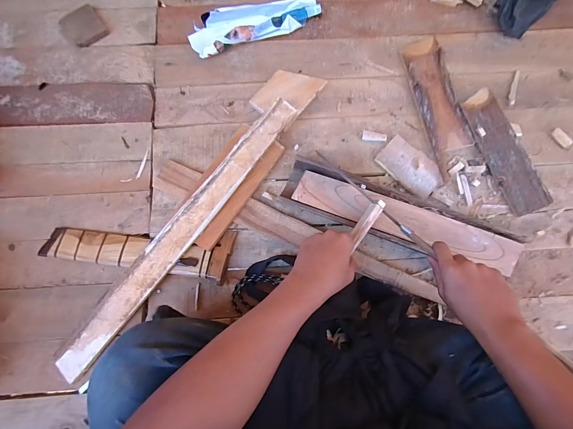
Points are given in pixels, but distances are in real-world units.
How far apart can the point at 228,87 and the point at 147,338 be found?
49.7 cm

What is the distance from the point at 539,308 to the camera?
50.2 centimetres

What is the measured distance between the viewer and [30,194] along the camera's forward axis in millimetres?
582

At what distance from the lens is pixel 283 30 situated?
0.599m

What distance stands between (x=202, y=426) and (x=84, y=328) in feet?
1.224

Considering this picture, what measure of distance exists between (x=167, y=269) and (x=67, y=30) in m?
0.559

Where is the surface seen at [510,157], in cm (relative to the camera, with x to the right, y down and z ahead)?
(42.7, -10.9, 53.6)

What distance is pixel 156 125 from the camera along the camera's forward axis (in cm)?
59.8

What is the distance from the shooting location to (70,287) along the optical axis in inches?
21.61

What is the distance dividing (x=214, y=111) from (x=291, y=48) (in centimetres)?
21.7

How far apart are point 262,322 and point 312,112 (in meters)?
0.439

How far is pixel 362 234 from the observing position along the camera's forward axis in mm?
445

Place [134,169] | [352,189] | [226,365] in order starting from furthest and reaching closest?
1. [134,169]
2. [352,189]
3. [226,365]

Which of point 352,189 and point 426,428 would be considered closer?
point 426,428

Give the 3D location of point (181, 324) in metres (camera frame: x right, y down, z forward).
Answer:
(-0.126, 0.133, 0.356)

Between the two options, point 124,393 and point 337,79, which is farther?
point 337,79

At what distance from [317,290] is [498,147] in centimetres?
47.2

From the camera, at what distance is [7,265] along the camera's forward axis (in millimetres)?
566

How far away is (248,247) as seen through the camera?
21.74 inches

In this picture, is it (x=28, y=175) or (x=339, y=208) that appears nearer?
(x=339, y=208)

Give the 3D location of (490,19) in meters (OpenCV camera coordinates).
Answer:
(0.449, -0.426, 0.616)

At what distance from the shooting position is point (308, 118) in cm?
59.8

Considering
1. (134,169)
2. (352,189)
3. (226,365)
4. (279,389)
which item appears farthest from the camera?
(134,169)
